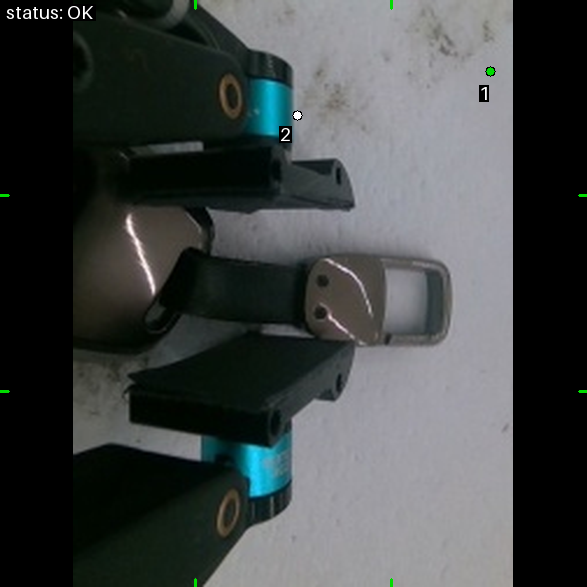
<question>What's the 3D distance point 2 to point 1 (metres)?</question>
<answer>About 0.063 meters apart.</answer>
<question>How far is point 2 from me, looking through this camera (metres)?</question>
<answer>0.111 meters from the camera.</answer>
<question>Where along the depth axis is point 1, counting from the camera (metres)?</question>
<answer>Close to 0.133 meters.</answer>
